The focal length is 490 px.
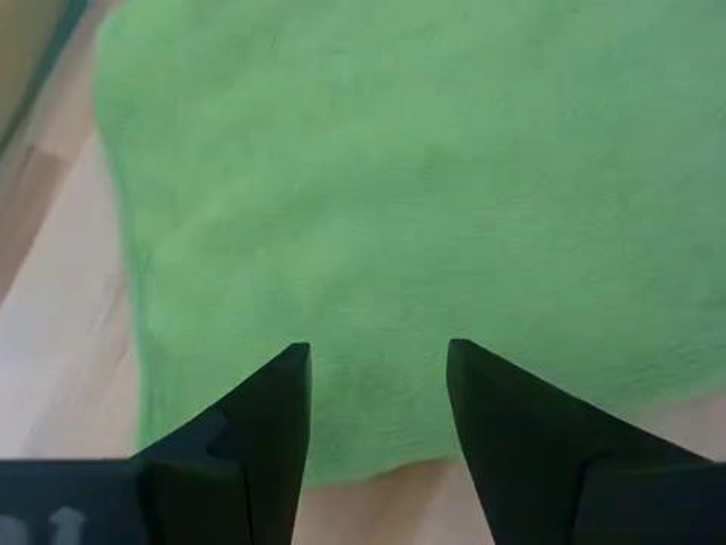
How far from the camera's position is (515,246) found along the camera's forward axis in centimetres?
12.9

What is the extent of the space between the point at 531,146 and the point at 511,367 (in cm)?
6.9

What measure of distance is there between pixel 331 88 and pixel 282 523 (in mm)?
130

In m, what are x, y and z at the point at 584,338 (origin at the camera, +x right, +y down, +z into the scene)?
(0.052, 0.016, 0.118)

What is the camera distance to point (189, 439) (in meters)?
0.061

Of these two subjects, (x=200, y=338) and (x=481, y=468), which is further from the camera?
(x=200, y=338)

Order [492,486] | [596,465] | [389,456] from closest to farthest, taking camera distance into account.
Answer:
[596,465] → [492,486] → [389,456]

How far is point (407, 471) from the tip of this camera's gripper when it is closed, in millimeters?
32

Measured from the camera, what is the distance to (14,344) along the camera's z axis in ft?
0.562

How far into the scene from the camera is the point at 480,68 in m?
0.144

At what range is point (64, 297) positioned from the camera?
17.0cm

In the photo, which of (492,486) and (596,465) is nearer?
(596,465)

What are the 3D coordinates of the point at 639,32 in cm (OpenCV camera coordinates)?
(7.2, -6.3, 13.3)

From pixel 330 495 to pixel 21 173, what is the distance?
17.8cm

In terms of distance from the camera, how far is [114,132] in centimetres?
17.7

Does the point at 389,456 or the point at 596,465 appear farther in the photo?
the point at 389,456

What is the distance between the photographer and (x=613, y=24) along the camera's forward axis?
0.446 ft

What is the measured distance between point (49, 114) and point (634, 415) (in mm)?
230

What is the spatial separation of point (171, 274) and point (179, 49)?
8.5cm

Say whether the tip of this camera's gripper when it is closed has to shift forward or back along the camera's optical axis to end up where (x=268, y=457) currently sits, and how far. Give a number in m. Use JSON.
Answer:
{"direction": "back", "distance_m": 0.044}

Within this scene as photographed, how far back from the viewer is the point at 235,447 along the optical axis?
0.060 m

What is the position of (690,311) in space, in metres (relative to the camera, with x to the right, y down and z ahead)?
(0.073, 0.009, 0.114)

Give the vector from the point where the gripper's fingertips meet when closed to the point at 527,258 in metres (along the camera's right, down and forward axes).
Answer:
(0.039, -0.024, 0.018)

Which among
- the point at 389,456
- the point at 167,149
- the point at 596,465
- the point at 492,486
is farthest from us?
the point at 167,149

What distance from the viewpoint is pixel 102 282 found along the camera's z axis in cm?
16.6

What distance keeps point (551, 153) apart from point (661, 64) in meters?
0.034

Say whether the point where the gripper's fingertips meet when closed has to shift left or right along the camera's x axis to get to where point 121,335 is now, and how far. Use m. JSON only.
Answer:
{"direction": "left", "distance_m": 0.084}
